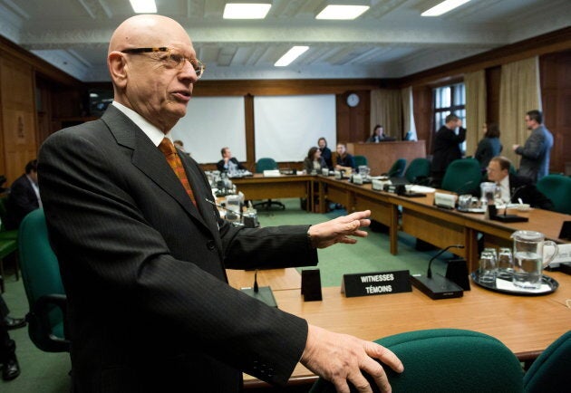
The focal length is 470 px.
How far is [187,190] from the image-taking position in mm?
1082

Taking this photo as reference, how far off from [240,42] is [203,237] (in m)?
6.76

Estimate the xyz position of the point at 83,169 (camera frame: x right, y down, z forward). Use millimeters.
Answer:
(-364, -48, 848)

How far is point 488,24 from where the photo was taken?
789cm

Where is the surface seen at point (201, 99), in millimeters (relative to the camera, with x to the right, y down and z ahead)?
(-2048, -2381, 11477)

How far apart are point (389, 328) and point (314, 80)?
1094 centimetres

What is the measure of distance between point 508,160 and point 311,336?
13.7ft

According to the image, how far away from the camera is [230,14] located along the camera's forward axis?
6.50 metres

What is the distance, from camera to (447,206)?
4.06m

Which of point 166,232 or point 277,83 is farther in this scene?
point 277,83

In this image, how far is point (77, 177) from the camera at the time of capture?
835 millimetres

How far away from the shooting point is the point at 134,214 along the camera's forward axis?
33.4 inches

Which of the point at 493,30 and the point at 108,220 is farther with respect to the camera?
the point at 493,30

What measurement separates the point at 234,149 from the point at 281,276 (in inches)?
383

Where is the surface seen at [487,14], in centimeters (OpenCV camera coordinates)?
(313, -282, 729)

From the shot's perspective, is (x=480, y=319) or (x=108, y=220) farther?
(x=480, y=319)

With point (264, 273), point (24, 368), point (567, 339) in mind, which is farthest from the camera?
point (24, 368)

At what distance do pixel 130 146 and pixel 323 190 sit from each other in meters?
7.53

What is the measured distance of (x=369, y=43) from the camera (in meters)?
7.62

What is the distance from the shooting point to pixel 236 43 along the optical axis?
7.31 meters

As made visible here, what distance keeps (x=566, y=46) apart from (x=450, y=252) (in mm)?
4130

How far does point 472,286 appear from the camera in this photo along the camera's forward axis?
1.93m

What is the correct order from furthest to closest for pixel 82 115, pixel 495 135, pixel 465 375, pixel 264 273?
pixel 82 115
pixel 495 135
pixel 264 273
pixel 465 375
